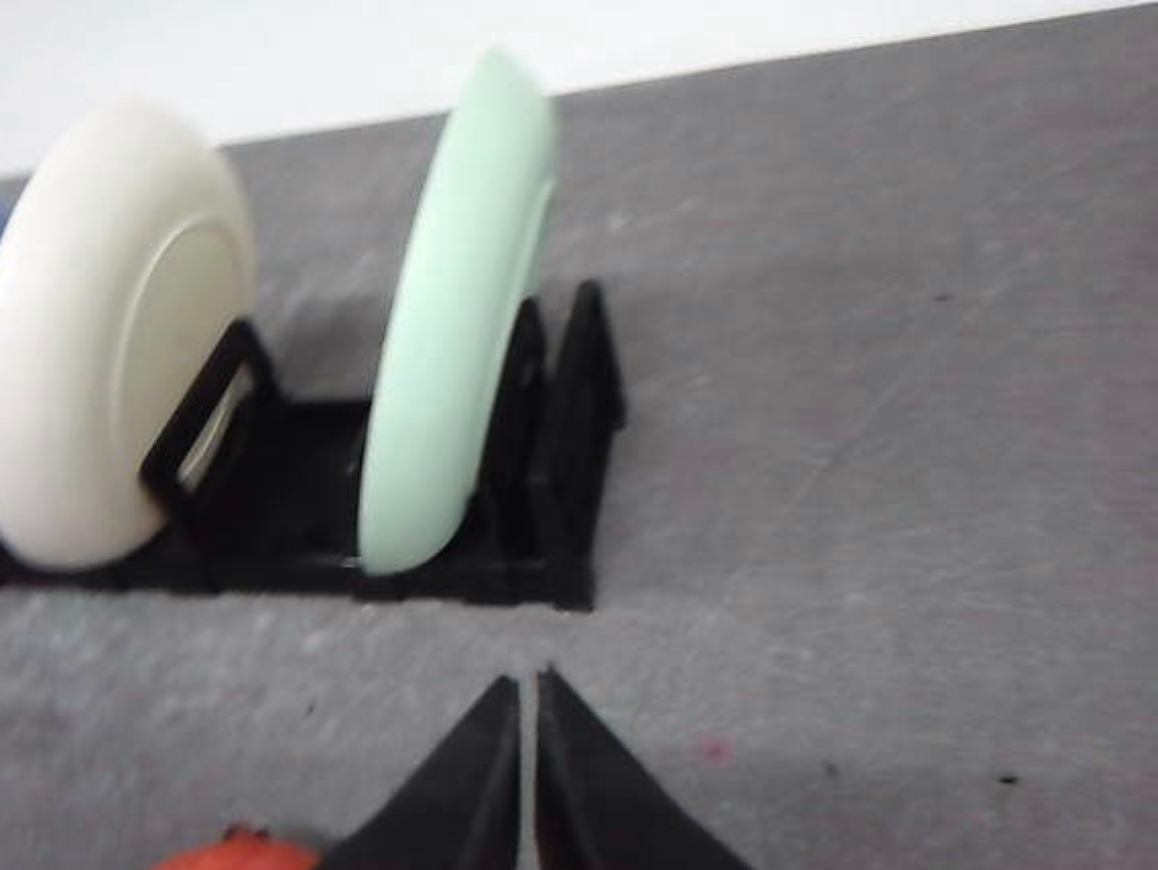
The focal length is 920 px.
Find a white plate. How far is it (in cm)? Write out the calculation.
Pixel: (122, 275)
Endpoints: (12, 551), (186, 129)
Size in pixels = sqrt((186 - 12)^2 + (551 - 129)^2) = 456 px
Real size ≈ 17.5 cm
Depth = focal length * real size / size in pixels = 920 * 17.5 / 456 = 35.3 cm
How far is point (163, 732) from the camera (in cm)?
37.4
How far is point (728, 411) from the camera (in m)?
0.426
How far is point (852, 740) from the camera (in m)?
0.308
